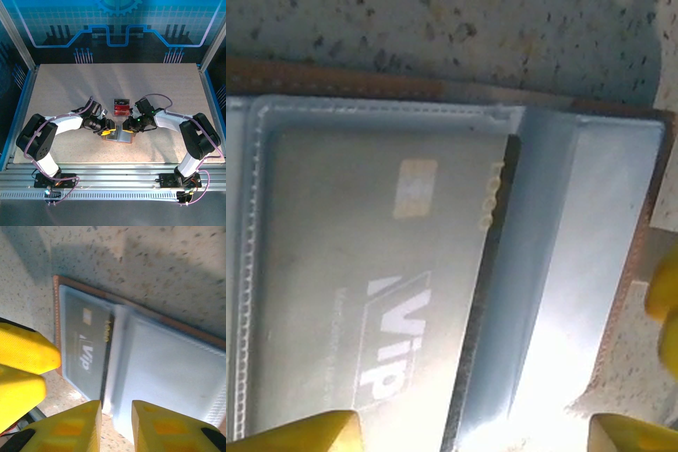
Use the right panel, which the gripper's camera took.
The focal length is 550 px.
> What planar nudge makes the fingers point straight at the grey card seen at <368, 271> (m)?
Left: 0.02 m, up: 0.02 m.
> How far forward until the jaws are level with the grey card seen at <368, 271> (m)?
~0.02 m.
